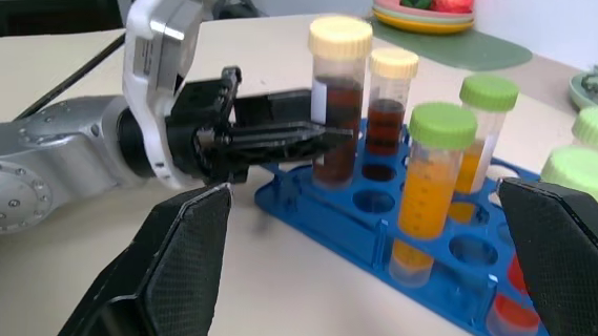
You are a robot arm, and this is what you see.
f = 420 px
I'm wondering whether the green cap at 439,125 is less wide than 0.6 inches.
no
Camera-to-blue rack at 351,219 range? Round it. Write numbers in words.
eleven inches
